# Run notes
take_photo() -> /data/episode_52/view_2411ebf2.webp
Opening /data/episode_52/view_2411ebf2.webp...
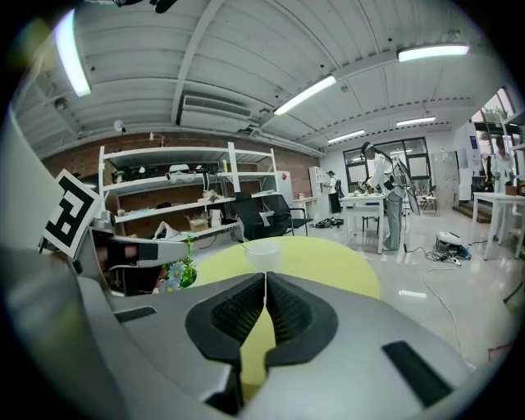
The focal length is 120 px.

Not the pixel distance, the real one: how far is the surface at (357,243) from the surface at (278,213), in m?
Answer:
roughly 1.70 m
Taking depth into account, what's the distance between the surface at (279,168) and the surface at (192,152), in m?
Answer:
roughly 2.93 m
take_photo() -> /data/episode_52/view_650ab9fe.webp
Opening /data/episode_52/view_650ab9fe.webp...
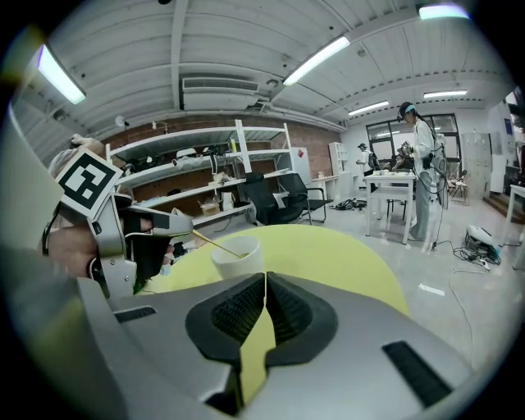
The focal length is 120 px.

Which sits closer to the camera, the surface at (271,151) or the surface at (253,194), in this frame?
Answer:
the surface at (253,194)
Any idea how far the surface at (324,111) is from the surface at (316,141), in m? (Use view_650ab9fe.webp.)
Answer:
roughly 1.12 m
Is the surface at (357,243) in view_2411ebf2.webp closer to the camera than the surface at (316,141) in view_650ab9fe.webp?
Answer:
yes
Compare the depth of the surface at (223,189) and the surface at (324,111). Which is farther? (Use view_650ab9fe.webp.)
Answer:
the surface at (324,111)
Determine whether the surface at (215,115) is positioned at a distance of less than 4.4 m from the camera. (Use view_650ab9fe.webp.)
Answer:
yes
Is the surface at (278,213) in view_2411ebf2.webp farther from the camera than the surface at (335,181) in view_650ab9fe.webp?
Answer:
no
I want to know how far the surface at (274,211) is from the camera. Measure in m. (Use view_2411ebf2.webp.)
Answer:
roughly 2.48 m
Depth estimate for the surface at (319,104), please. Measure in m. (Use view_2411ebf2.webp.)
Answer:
roughly 2.47 m
